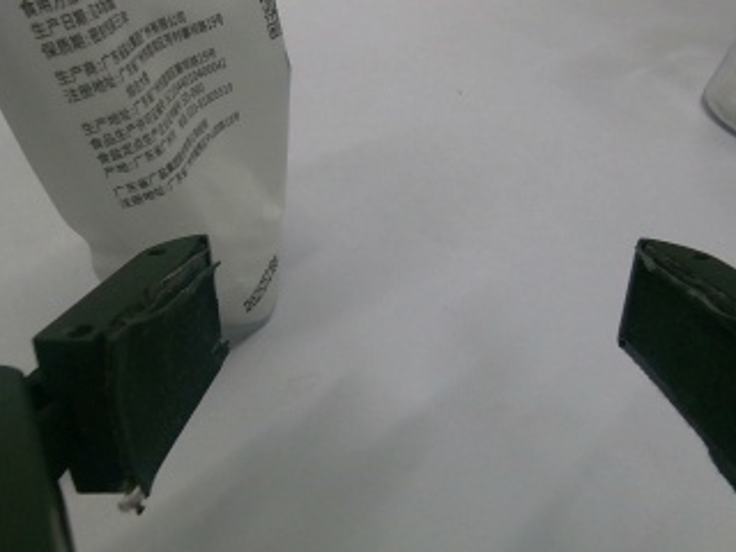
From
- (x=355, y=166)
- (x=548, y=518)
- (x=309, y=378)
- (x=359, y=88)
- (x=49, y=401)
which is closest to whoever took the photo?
(x=49, y=401)

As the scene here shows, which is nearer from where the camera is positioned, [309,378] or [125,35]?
[125,35]

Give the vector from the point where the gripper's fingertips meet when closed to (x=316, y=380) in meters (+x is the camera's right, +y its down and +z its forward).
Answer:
(-0.029, 0.027, 0.029)

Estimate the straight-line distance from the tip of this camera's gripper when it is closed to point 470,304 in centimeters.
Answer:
5.5

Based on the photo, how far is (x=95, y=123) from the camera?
9.1 centimetres

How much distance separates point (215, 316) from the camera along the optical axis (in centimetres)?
9.6

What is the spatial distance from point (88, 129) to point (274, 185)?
6.2 cm

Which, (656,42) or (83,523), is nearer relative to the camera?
(83,523)

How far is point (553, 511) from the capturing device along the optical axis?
12.1cm

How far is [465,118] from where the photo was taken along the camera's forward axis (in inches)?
9.36

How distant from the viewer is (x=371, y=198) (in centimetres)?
19.3

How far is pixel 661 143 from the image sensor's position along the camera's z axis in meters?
0.239

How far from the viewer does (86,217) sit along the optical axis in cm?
10.3

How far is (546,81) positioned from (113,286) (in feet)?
0.850

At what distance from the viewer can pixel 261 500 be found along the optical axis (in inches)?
4.65

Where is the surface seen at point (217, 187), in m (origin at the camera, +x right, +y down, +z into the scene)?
(-0.037, -0.022, 0.123)

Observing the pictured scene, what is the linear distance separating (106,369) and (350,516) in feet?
0.241

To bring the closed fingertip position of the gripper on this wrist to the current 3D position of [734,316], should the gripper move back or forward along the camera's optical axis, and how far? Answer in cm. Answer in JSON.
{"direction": "back", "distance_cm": 4.2}

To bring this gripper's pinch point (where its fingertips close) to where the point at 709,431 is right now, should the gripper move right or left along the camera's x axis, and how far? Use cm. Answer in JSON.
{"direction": "right", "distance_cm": 3.8}

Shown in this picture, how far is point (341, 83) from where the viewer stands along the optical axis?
0.816ft

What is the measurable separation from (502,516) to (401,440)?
1.20 inches

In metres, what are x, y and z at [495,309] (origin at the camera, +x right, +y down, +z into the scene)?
(0.042, 0.011, 0.162)

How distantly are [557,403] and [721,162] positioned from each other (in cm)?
17.4

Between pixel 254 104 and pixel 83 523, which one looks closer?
pixel 83 523

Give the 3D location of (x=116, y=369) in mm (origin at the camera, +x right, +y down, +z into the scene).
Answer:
(-34, 12, 68)

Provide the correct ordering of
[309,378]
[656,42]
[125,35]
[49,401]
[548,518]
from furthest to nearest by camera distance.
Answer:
[656,42]
[309,378]
[548,518]
[125,35]
[49,401]

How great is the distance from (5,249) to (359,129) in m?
0.139
